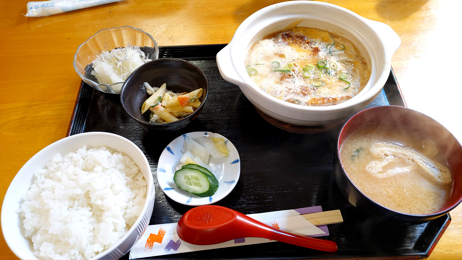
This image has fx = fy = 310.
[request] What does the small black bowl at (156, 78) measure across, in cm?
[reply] 10.7 cm.
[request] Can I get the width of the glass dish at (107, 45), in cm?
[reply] 11.6 cm.
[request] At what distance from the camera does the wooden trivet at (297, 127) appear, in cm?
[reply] 33.6 cm.
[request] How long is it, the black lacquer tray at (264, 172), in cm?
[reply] 41.6 cm.
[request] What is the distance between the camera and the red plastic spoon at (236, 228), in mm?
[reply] 276 mm.
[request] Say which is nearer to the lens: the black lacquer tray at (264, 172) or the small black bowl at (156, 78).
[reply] The black lacquer tray.
